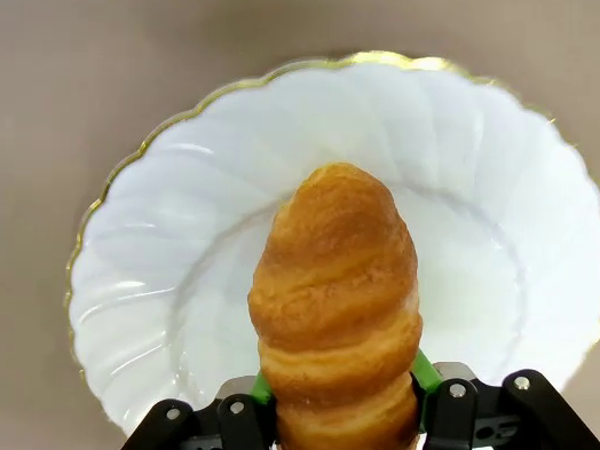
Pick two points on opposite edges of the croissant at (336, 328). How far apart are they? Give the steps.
Actual span ~ 4.6 cm
Edges: (256, 334), (422, 322)
Span in pixels = sqrt((422 - 256)**2 + (334 - 322)**2) = 166 px
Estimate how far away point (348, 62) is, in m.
0.101
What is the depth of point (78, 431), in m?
0.185
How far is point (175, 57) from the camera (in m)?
0.108
